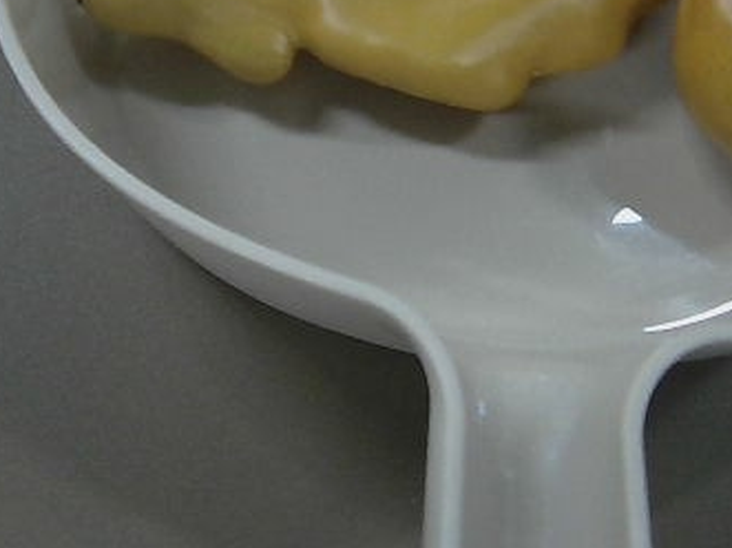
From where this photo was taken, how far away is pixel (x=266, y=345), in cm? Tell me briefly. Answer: Pixel (x=266, y=345) sits 22 cm from the camera.
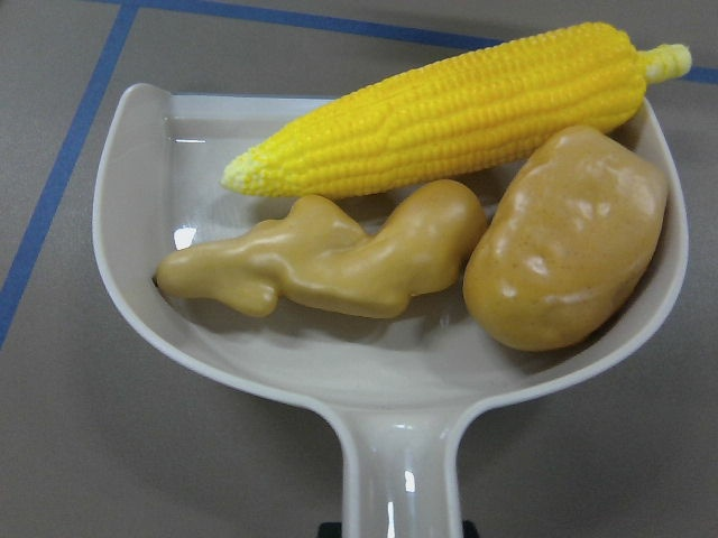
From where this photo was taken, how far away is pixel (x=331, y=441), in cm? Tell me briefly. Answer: Pixel (x=331, y=441) sits 21 cm from the camera.
